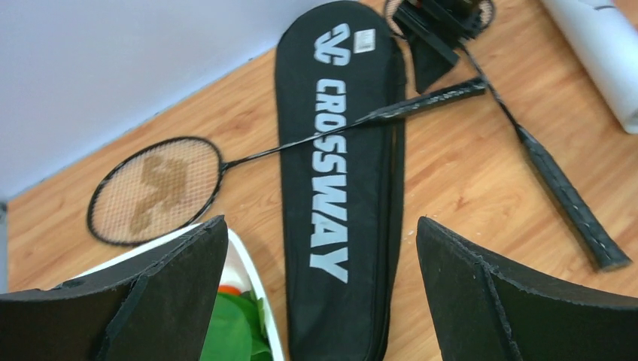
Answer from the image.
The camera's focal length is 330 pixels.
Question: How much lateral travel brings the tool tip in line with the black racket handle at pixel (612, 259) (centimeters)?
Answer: Right 28.8 cm.

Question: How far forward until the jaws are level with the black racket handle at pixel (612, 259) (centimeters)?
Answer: 6.3 cm.

